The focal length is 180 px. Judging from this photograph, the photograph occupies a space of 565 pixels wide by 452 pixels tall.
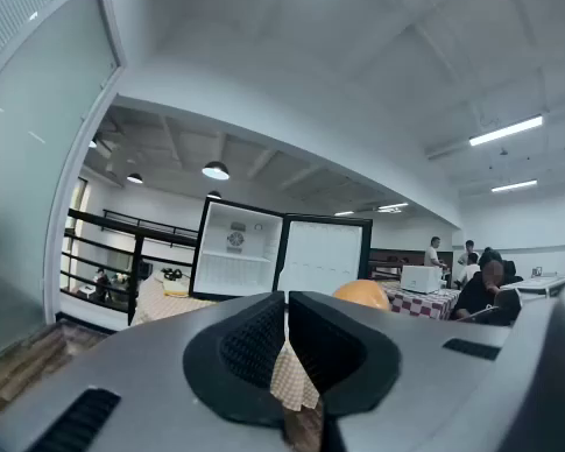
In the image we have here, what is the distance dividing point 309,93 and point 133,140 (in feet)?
15.445

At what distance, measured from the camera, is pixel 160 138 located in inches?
139.21

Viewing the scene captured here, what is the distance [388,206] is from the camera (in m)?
4.791

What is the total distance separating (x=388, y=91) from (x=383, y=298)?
332.4 cm

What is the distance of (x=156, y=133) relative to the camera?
11.104 ft

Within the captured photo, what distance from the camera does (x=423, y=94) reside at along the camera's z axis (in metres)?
1.901

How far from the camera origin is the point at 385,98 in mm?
2219

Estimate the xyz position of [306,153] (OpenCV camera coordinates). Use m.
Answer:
(0.289, -0.854, 1.938)

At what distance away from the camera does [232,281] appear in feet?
3.306

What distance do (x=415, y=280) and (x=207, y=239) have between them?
69.84 inches

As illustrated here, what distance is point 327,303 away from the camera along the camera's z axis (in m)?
0.094

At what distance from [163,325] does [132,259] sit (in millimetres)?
1753

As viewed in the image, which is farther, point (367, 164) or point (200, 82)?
point (367, 164)

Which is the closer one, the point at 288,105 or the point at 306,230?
the point at 306,230

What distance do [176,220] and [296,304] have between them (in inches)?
244.53

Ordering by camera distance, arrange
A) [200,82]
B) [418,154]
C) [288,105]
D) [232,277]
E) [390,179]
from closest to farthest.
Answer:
1. [232,277]
2. [200,82]
3. [288,105]
4. [390,179]
5. [418,154]

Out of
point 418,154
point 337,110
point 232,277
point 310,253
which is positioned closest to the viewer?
point 310,253

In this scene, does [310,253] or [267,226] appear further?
[267,226]

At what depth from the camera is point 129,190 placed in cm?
478.9

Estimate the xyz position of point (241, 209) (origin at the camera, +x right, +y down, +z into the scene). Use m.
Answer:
(-0.200, -0.081, 0.845)

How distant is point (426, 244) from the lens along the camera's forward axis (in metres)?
4.362

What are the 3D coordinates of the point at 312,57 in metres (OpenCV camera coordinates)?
(0.426, -2.364, 1.812)

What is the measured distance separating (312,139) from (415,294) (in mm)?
1962
